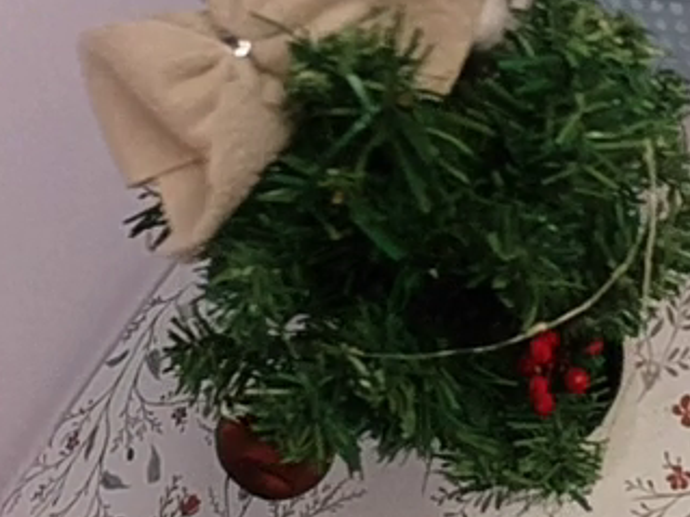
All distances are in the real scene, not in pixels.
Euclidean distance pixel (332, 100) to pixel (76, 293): 48.3 cm.
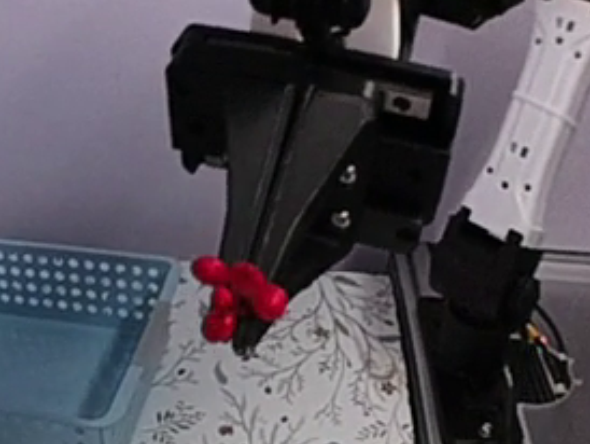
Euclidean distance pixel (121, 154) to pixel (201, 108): 55.0 cm.
